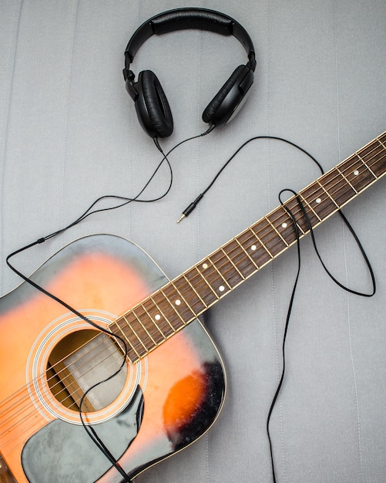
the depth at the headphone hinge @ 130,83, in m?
0.796
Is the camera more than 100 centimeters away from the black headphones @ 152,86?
no
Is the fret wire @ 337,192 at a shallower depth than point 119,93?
yes
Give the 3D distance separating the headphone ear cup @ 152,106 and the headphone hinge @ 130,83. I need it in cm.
4.7
